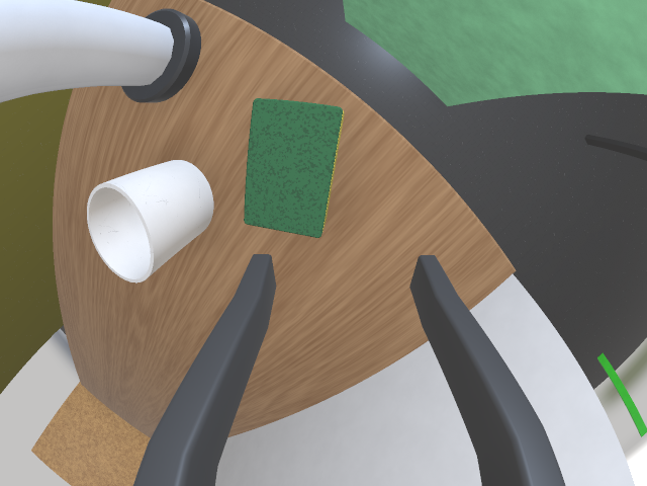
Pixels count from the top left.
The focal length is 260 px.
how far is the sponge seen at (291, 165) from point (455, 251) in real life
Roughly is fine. 16 centimeters
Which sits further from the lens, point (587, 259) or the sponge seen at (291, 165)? point (587, 259)
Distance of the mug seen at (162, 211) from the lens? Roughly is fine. 15 centimeters
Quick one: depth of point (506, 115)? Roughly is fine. 85 centimeters
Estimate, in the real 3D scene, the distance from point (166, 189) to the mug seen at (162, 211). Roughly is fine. 2 centimeters
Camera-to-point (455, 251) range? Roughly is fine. 21 centimeters
